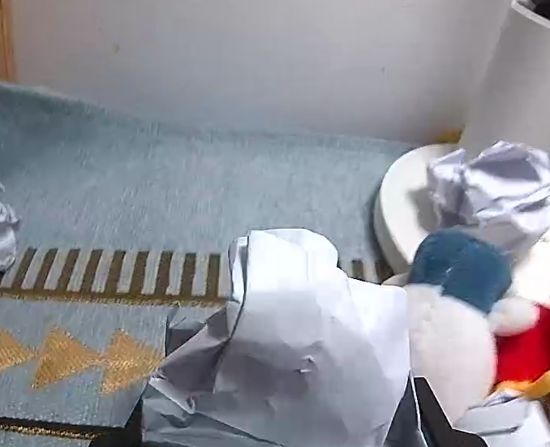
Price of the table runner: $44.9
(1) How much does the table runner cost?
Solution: $44.9
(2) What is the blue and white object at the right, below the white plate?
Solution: A plush toy
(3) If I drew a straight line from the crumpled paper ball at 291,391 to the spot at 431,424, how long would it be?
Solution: I'd say 0.03 meters.
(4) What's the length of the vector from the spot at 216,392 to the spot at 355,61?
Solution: 0.19 meters or so.
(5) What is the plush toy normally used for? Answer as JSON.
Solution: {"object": "plush toy", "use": "playing or cuddling"}
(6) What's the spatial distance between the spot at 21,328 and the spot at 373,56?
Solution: 0.19 meters or so.
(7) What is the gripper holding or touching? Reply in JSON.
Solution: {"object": "crumpled white paper"}
